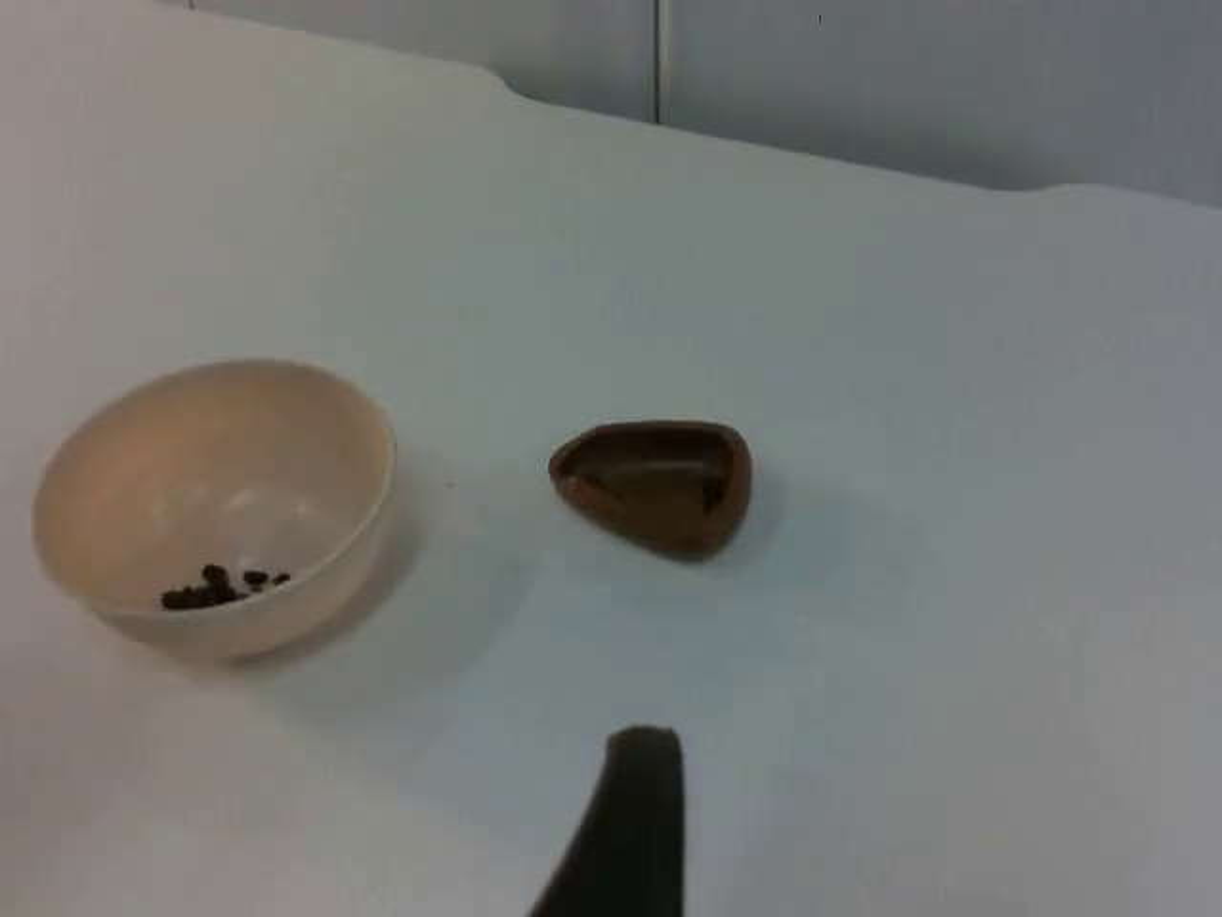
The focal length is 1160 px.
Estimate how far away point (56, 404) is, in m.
0.614
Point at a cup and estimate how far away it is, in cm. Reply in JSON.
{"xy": [653, 486], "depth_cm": 54.2}
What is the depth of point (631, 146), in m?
0.773
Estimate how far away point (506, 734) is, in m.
0.466
